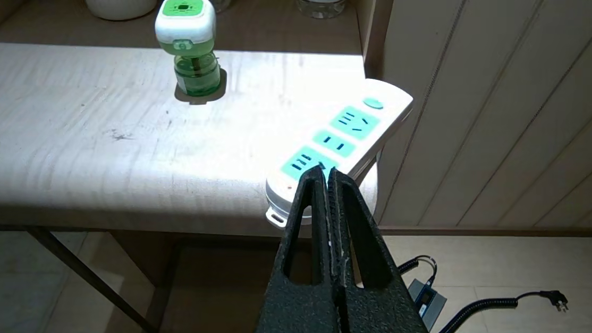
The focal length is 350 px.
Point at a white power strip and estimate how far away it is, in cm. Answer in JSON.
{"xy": [344, 145], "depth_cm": 26.9}
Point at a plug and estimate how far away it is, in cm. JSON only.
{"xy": [554, 296], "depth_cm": 99.6}
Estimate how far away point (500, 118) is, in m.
0.742
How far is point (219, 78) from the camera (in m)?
0.361
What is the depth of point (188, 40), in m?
0.300
